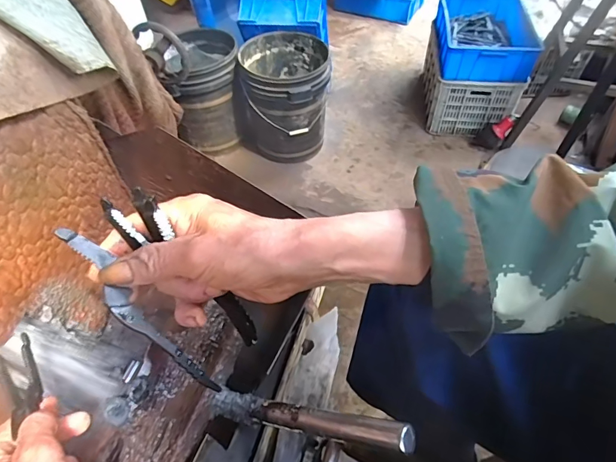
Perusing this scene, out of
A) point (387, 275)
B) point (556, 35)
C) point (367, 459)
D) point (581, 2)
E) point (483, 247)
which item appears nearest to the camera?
point (483, 247)

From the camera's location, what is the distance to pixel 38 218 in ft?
1.390

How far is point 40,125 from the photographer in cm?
41.2

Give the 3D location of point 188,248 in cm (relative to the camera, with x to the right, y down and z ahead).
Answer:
(-7.6, 1.1, 25.6)

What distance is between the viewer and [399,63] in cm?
245.8

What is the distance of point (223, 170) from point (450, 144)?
1668mm

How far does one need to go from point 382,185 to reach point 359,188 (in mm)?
101

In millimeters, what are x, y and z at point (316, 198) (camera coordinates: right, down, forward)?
(33, -135, 1670)

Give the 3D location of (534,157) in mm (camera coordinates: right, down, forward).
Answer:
(975, -318, 1737)

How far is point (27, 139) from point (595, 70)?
2488 mm

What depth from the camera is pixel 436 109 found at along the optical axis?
1.857m

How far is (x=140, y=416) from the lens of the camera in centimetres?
33.9

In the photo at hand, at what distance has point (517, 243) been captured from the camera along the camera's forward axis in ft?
0.865

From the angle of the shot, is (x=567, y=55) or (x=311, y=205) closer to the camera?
(x=311, y=205)

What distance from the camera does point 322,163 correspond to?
1.830 metres

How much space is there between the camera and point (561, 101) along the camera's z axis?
196.9cm

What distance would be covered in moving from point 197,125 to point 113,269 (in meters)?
1.578

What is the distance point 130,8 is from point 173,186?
1.682 meters

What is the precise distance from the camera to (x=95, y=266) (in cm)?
26.8

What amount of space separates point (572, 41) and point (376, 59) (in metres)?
1.025

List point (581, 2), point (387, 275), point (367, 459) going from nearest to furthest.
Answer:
1. point (387, 275)
2. point (367, 459)
3. point (581, 2)

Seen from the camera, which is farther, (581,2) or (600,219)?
(581,2)

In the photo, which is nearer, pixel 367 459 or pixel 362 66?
pixel 367 459
